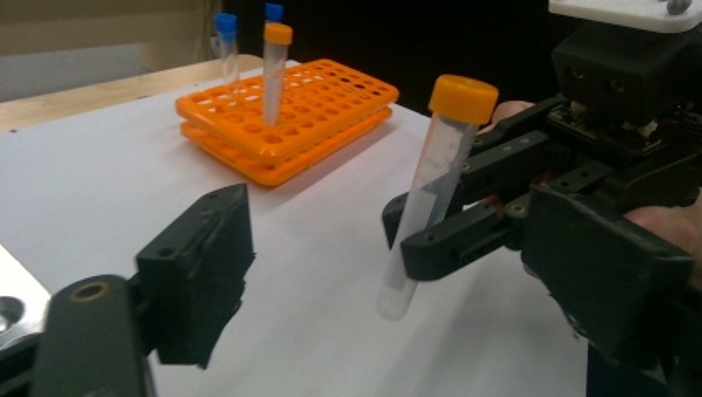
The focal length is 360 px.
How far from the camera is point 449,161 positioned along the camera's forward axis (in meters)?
0.126

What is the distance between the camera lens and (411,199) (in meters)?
0.138

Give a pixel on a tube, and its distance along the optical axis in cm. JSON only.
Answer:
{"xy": [431, 177], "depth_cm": 13.0}

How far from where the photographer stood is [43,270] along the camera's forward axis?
0.224 m

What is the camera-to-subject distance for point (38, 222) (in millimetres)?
252

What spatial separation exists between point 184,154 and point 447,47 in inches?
34.18

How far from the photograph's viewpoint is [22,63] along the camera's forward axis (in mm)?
1368

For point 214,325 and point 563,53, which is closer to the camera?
point 214,325

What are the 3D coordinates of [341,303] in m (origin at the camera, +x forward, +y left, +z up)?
(0.247, 0.006, -0.072)

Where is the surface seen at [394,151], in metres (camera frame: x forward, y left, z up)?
(0.431, -0.053, 0.057)

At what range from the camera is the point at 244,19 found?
1360 mm

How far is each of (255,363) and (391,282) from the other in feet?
0.341

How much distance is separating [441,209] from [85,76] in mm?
1966

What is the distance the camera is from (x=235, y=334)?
0.215 m

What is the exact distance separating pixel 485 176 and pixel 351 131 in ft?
0.807

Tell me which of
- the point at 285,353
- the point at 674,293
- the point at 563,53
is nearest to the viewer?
the point at 674,293

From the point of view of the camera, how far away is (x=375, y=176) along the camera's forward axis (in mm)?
380

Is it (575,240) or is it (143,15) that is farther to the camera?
(143,15)
